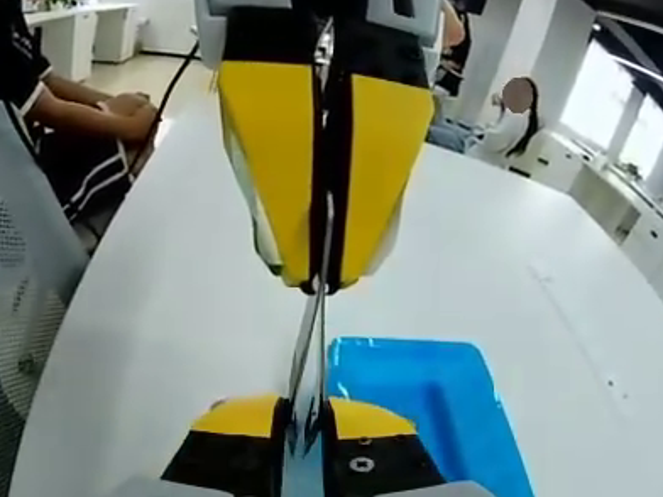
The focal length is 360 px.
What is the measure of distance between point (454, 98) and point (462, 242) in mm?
2642

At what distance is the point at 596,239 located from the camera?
2.575 feet

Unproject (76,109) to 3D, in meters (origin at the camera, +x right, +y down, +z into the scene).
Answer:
(-0.535, -0.295, 0.576)

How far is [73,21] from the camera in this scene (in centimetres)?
202.7

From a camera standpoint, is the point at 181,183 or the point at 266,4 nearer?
the point at 266,4

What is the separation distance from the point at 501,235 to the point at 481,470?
0.438 metres

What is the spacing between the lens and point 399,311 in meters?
0.340

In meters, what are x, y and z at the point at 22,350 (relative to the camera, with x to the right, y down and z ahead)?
(-0.234, 0.082, 0.190)

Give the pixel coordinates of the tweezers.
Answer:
(313, 340)

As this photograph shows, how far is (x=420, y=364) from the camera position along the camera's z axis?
0.823 feet

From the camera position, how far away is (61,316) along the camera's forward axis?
238mm

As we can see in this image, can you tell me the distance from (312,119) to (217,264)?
0.266 meters

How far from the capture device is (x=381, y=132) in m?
0.075

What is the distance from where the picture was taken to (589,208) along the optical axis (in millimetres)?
2643

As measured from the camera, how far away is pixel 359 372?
241mm

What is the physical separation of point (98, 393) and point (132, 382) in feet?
0.084

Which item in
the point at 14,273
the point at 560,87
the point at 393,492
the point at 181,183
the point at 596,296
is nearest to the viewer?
the point at 393,492

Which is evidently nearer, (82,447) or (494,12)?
(82,447)
